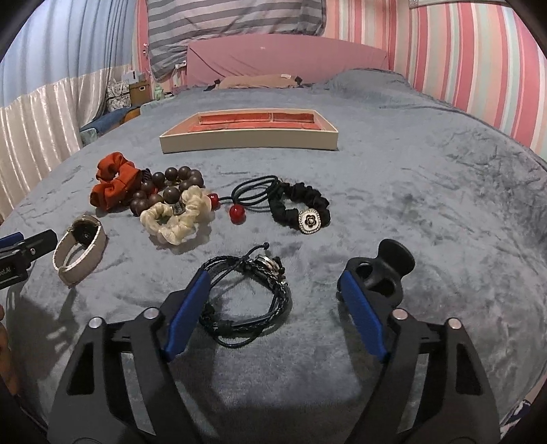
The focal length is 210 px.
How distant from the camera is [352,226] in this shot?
0.675 feet

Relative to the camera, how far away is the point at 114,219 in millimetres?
208

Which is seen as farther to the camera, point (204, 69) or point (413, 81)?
point (204, 69)

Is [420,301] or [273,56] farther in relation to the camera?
[273,56]

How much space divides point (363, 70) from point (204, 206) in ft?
6.461

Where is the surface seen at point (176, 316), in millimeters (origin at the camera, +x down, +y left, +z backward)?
(40, 39, -72)

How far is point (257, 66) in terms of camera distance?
5.243 ft

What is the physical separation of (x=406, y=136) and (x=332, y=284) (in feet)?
1.735

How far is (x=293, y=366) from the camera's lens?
99mm

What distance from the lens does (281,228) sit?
0.659ft

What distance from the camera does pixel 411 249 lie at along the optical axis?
0.179m

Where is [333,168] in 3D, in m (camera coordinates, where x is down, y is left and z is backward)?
(-0.074, -0.090, -0.303)

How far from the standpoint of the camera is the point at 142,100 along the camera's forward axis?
1694mm

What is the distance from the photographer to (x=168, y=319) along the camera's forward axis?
7.0 centimetres

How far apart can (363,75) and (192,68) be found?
1.581 meters

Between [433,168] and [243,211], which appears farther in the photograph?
[433,168]

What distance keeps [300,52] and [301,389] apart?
7.142ft

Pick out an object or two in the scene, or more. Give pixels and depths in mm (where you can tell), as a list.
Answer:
- black braided bracelet (247, 301)
- pillow (256, 81): 1515 mm
- flower charm (310, 221): 197 mm
